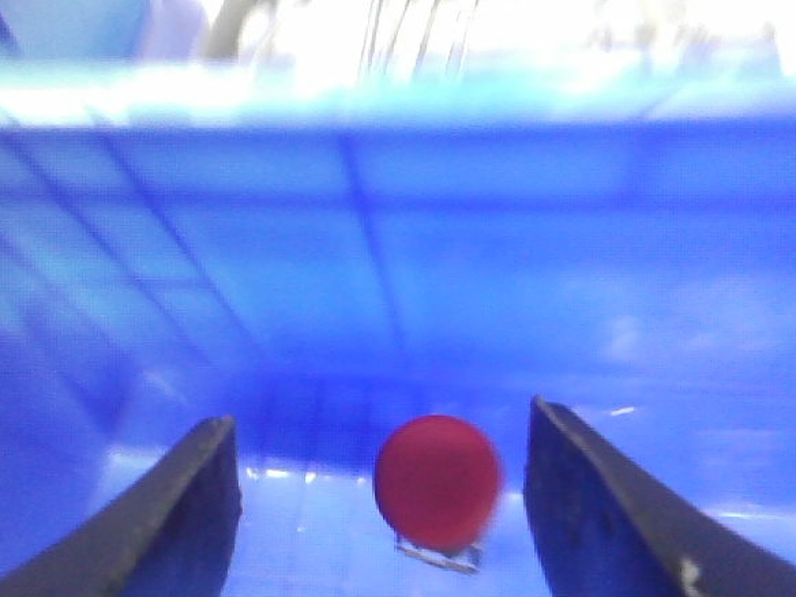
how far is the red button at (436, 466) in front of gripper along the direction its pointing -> 73mm ahead.
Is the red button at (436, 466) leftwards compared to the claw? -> nope
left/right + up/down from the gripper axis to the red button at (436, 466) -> Go 17mm to the right and 55mm down.
